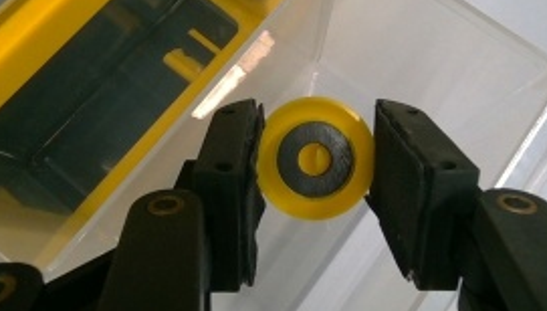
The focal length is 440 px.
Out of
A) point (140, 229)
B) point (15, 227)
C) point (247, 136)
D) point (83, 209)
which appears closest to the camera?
point (140, 229)

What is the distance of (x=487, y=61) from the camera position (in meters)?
0.12

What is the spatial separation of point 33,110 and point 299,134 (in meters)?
0.15

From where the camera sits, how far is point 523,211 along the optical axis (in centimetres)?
7.1

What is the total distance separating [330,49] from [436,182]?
12.3 cm

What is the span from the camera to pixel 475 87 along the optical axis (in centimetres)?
13.6

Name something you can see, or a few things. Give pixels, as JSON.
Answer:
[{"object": "pulled-out drawer", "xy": [465, 65]}, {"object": "yellow ring", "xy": [315, 160]}]

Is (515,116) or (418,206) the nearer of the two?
(418,206)

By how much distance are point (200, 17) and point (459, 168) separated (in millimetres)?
159

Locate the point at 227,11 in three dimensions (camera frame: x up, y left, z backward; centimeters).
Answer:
(6.7, 2.1, -20.2)

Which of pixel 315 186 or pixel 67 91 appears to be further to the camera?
pixel 67 91

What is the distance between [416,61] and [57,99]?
0.508 ft

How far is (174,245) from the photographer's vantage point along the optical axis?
65 millimetres

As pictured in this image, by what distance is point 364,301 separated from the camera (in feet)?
0.62

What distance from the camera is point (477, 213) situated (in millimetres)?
74

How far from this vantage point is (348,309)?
0.617 feet

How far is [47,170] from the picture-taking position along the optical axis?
0.19 meters

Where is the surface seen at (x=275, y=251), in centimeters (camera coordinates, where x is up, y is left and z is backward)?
(-4.2, -0.1, -19.5)
